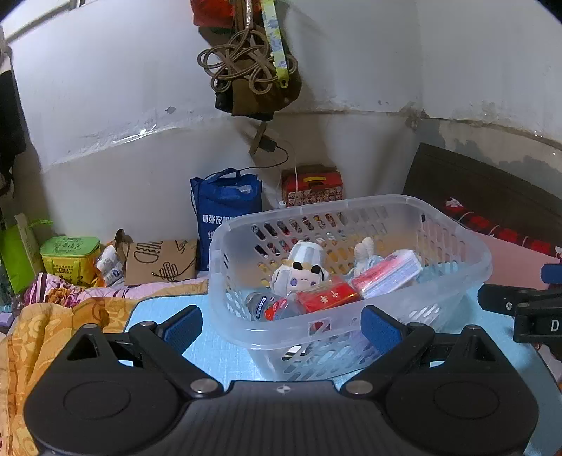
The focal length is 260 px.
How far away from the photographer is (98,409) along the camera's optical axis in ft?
0.136

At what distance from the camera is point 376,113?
1.033m

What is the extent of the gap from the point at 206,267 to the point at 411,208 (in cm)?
81.7

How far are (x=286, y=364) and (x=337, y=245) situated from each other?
18.3cm

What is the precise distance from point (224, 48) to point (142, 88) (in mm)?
357

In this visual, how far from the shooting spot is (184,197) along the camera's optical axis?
3.166ft

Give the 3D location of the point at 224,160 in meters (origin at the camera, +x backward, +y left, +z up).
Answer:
(-0.948, 0.218, 0.344)

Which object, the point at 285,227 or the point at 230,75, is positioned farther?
the point at 230,75

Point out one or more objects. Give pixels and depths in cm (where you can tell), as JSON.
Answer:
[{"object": "red packet", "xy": [327, 298], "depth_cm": 27.2}, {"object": "clear basket", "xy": [453, 246]}, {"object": "striped box", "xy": [386, 275], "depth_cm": 24.9}, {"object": "plush toy", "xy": [302, 274], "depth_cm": 30.8}]

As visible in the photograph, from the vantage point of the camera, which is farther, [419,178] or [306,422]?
[419,178]

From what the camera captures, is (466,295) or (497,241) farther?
(497,241)

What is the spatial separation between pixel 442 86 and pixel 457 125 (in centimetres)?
21.2

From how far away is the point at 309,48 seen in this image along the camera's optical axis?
0.821 m

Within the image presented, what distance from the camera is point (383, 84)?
38.24 inches

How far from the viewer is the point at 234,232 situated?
31.3cm

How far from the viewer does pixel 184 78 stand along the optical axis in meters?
0.755

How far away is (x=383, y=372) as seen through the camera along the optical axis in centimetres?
6.4

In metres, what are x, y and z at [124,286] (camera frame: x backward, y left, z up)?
(-0.866, 0.594, -0.138)
